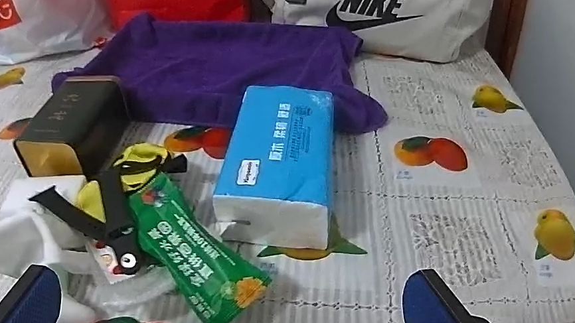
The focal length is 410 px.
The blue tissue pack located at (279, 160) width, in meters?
0.087 meters.

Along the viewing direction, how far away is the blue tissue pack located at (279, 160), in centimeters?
32.0 centimeters.

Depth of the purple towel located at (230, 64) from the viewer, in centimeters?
56.0 centimeters.

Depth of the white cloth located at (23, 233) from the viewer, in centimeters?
27.8 centimeters.

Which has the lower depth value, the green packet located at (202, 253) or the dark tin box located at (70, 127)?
The green packet.

